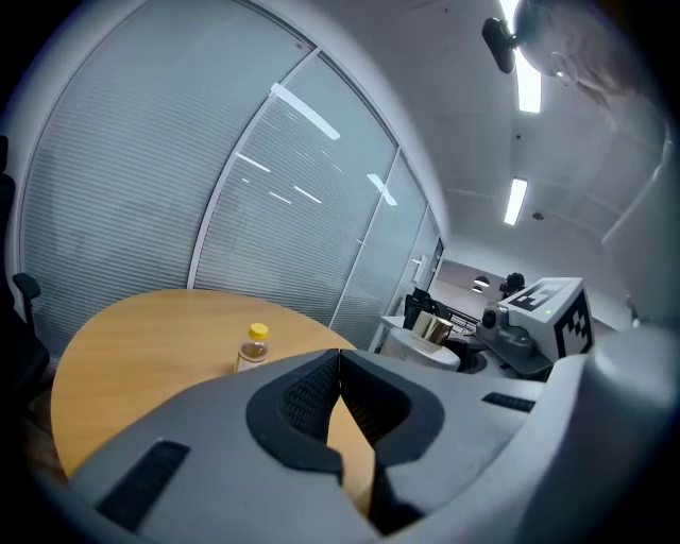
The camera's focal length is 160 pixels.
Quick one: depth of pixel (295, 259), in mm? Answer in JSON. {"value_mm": 1016}
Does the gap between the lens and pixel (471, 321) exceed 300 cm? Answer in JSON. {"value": true}
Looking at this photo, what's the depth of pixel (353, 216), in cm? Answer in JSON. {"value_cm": 122.6}
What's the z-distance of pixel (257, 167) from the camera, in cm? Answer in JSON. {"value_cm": 68.3}
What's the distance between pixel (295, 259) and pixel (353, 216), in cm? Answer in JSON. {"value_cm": 57.5}
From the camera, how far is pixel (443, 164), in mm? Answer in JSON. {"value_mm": 2183}
